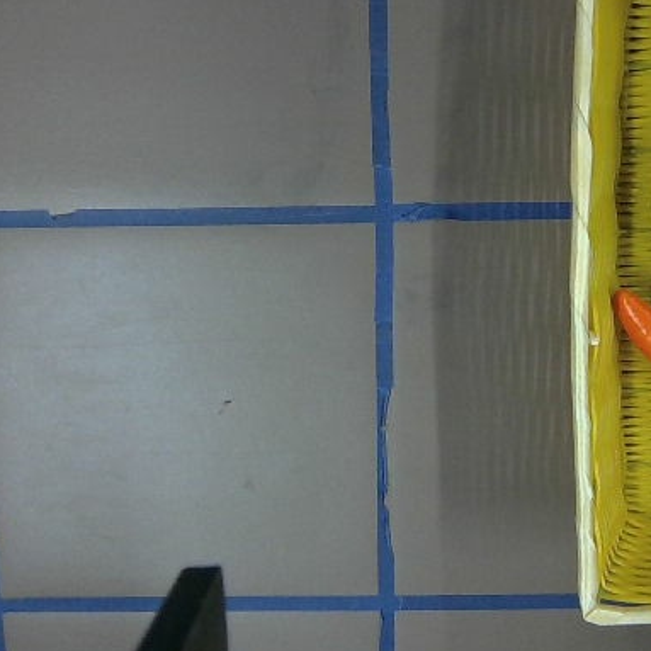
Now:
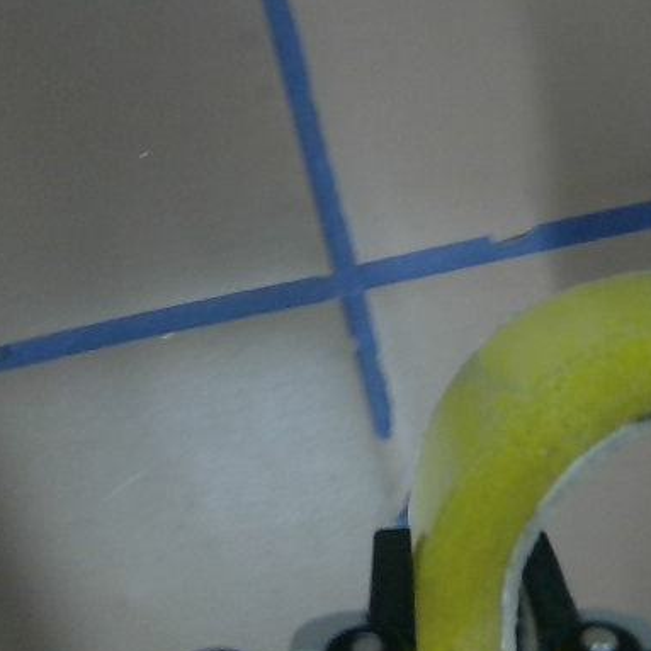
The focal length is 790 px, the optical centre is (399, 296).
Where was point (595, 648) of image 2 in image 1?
on the gripper
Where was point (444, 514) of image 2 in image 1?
moved
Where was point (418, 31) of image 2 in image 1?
[19, 76]
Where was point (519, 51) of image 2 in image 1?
[78, 101]
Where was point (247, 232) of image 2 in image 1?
out of view
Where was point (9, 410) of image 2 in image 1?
out of view
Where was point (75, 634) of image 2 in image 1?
out of view
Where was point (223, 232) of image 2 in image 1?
out of view
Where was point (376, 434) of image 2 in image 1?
out of view
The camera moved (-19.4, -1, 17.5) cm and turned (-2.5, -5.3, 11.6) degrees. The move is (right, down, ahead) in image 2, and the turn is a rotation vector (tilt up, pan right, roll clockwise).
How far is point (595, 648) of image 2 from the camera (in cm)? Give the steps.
In image 1: it moves with the camera, so can't triangulate
Estimated depth ≈ 11.2 cm
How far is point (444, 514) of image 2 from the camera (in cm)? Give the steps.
In image 1: it moved, so can't triangulate
Estimated depth ≈ 14.3 cm
